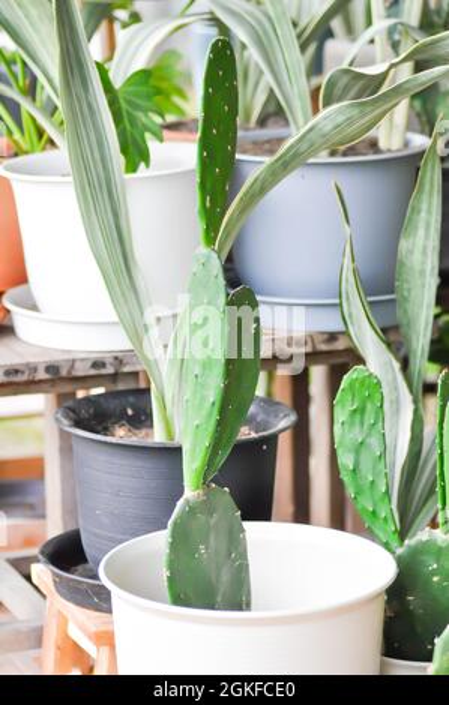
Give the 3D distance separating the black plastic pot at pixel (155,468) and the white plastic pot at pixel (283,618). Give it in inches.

12.7 inches

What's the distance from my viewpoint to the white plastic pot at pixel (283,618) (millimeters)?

2158 millimeters

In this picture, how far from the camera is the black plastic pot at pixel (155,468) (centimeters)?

243.5 centimeters

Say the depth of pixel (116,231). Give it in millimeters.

2418 millimeters

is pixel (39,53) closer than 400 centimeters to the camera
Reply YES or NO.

YES

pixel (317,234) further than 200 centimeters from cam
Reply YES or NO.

YES

